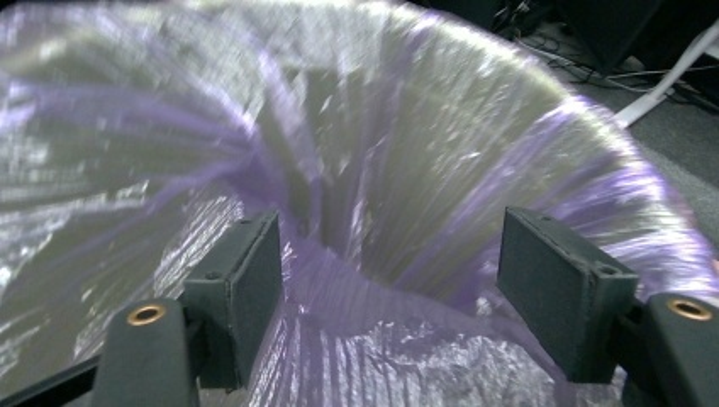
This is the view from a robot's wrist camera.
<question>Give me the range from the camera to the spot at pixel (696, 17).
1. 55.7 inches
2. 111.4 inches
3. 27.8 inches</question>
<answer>1</answer>
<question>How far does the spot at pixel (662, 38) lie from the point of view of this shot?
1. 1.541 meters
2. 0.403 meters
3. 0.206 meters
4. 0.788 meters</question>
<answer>1</answer>
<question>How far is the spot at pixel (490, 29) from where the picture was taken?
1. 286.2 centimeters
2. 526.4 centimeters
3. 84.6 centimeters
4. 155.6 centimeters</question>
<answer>4</answer>
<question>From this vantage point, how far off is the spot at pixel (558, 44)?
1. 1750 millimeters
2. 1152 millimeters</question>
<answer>1</answer>
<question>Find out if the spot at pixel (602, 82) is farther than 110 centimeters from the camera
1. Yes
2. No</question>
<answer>1</answer>
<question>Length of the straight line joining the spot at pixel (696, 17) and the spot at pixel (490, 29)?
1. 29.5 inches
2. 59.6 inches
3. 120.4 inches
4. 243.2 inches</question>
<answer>1</answer>
